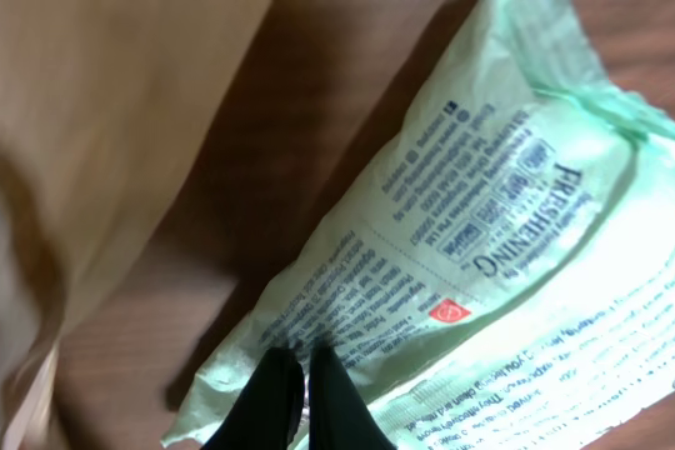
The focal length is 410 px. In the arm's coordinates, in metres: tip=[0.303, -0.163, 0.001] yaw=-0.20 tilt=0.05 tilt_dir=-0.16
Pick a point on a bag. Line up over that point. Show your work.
Bag: at (486, 280)
Where the gripper would land: (286, 369)
Error right in the picture ~ 0.040 m
Error up in the picture ~ 0.028 m
Picture right, in the arm's axes = (cos(yaw), sin(yaw)) = (cos(-0.20), sin(-0.20)) = (0.980, -0.199)
Picture up, in the arm's axes = (-sin(yaw), cos(yaw)) = (0.199, 0.980)
Move = error right * picture right + error up * picture up = 0.040 * (0.980, -0.199) + 0.028 * (0.199, 0.980) = (0.045, 0.019) m
New position = tip + move = (0.303, -0.163) + (0.045, 0.019) = (0.348, -0.144) m
Distance to move = sqrt(0.045**2 + 0.019**2) = 0.049 m
Lined up to begin with (within 0.02 m)? 0.049 >= 0.02, so no
